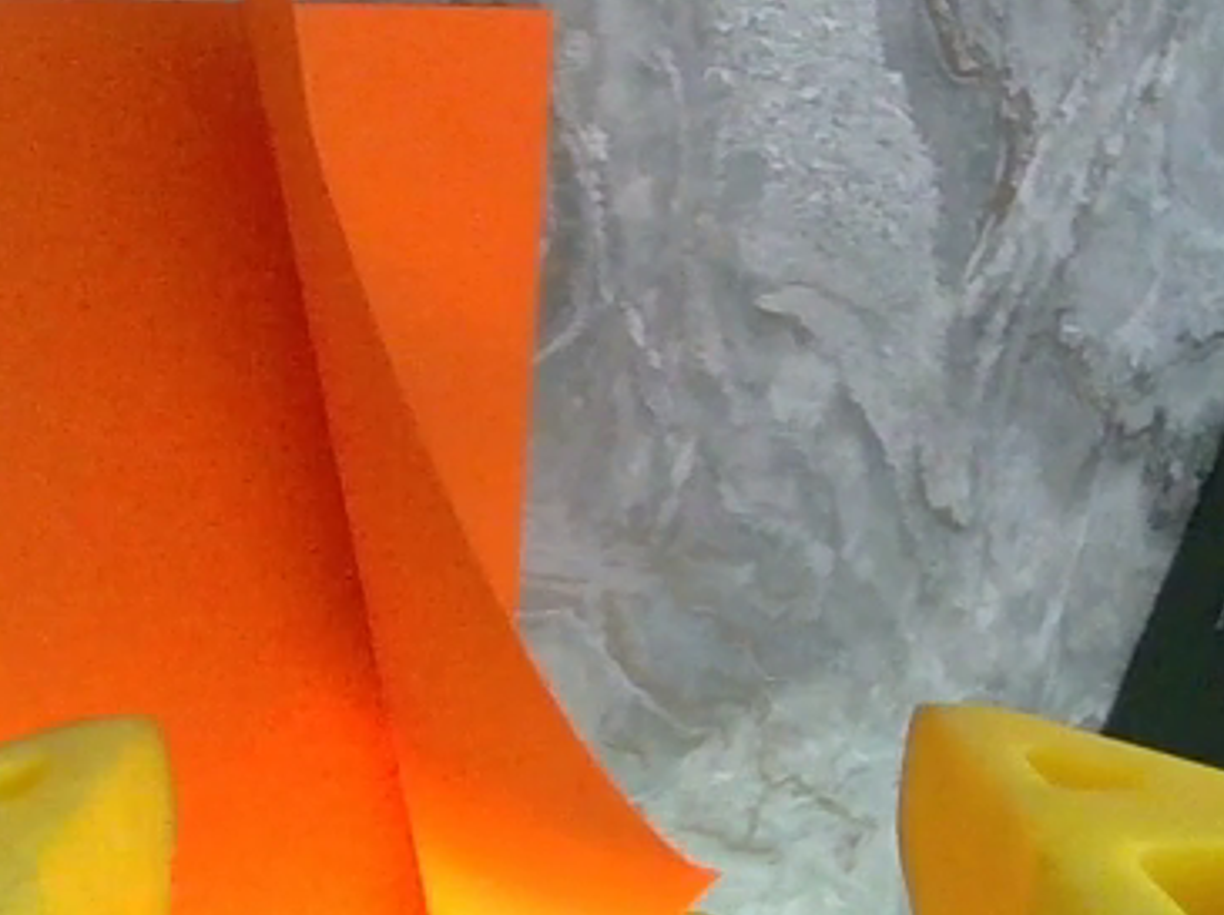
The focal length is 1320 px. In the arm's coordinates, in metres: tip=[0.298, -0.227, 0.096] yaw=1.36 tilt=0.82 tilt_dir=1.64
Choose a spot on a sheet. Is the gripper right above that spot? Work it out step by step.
Sheet: pixel (92, 487)
Where the gripper would land: (17, 481)
Offset right in the image ≈ 0.009 m
Offset up in the image ≈ -0.003 m
Image right, in the arm's axes = (cos(yaw), sin(yaw)) = (cos(1.36), sin(1.36)) = (0.209, 0.978)
Image up, in the arm's axes = (-sin(yaw), cos(yaw)) = (-0.978, 0.209)
Move = offset right × image right + offset up × image up = 0.009 × (0.209, 0.978) + (-0.003) × (-0.978, 0.209) = (0.005, 0.008) m
Target = tip + move = (0.298, -0.227) + (0.005, 0.008) = (0.303, -0.219) m
Distance to move = √(0.005² + 0.008²) = 0.009 m
Lined up (within 0.02 m)? 0.009 < 0.02, so yes
